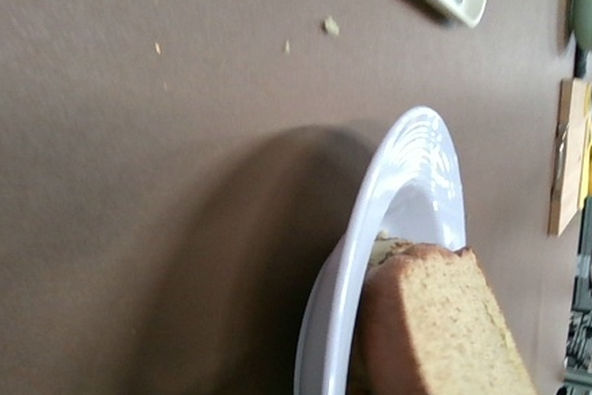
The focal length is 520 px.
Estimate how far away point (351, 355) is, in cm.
16.4
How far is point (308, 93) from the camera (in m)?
0.201
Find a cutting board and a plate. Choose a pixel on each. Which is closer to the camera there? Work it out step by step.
Cutting board: pixel (575, 99), depth ≈ 81.5 cm
Plate: pixel (410, 194), depth ≈ 22.3 cm
Depths: 22.3 < 81.5
Closer: plate
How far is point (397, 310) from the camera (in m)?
0.162
